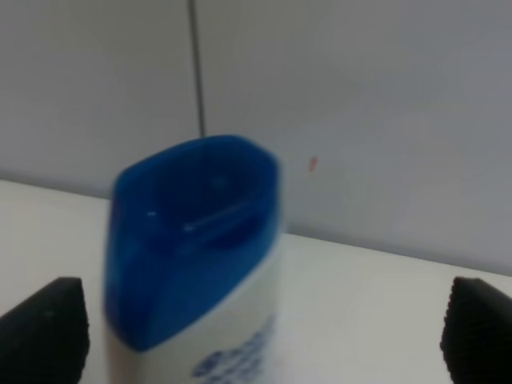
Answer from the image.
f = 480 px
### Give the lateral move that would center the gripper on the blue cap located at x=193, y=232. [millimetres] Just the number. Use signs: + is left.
+47

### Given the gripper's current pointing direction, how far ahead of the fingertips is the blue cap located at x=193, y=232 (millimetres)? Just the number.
205

